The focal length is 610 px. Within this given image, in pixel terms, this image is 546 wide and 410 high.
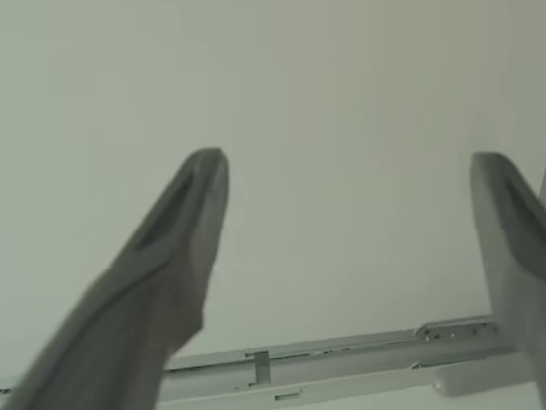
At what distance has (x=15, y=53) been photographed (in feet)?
2.10

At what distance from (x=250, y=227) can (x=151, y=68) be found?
0.26 metres

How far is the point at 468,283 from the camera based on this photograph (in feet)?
3.01

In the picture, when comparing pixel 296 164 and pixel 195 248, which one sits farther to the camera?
pixel 296 164

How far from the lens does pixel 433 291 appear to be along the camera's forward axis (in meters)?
0.92

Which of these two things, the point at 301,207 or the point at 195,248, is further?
the point at 301,207

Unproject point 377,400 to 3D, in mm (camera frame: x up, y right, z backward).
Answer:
(-256, 139, -834)

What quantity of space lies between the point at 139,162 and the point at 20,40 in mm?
190

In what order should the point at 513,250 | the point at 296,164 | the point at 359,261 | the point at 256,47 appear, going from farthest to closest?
the point at 359,261
the point at 296,164
the point at 256,47
the point at 513,250

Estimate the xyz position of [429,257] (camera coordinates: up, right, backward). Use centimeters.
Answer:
(-7.5, 22.6, -87.7)

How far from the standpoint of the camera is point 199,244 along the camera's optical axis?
0.311 ft

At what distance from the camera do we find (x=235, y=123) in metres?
0.72

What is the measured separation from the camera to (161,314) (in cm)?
8.6

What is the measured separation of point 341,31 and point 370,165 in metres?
0.19

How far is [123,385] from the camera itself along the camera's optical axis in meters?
0.08

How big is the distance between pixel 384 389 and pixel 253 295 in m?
0.22

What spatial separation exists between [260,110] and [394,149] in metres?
0.18

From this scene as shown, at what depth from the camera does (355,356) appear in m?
0.94

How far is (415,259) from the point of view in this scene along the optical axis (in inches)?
34.58

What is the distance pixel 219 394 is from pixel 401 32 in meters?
0.54

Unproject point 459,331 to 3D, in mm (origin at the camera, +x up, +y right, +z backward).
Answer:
(-196, 293, -959)

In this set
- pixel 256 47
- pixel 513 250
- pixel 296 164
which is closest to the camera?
pixel 513 250

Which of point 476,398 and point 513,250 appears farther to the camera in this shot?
point 476,398
